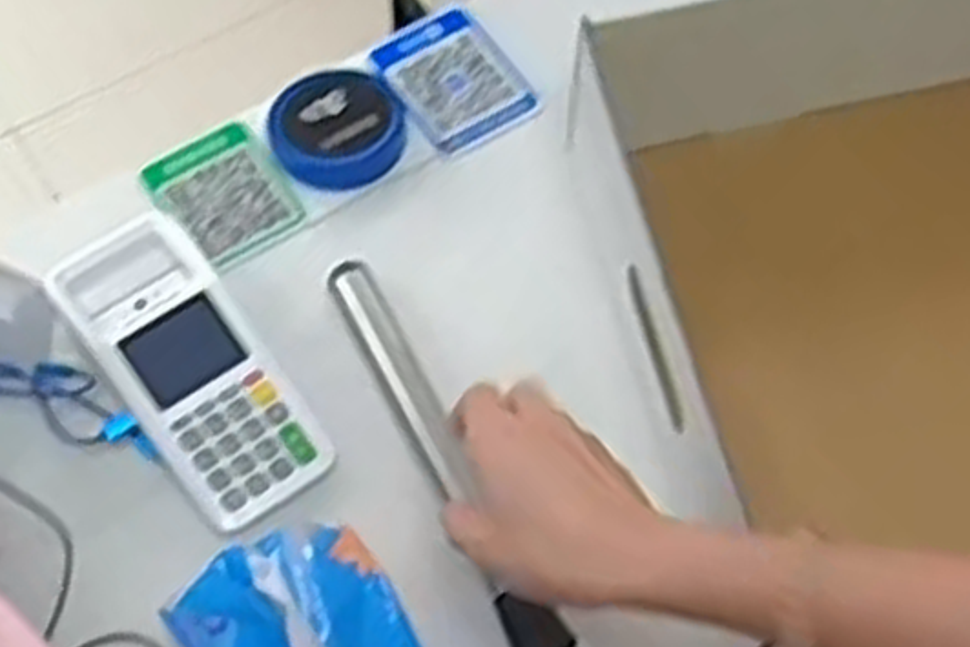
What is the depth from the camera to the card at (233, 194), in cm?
75.5
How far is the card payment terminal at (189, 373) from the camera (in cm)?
69.4
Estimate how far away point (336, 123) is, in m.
0.768
